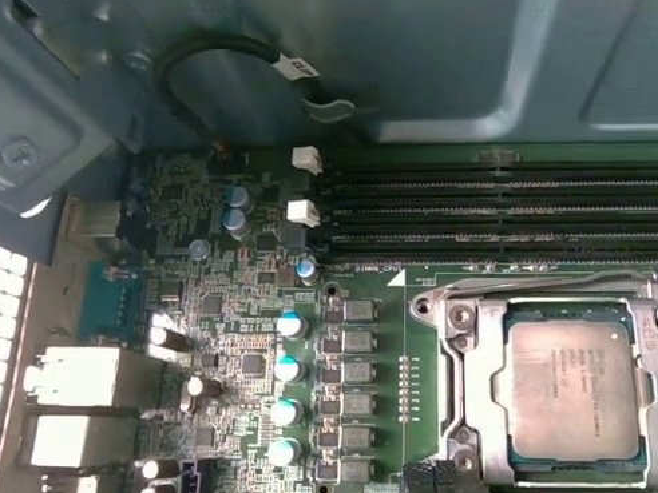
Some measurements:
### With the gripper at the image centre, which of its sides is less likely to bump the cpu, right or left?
left

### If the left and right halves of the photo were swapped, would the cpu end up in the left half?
yes

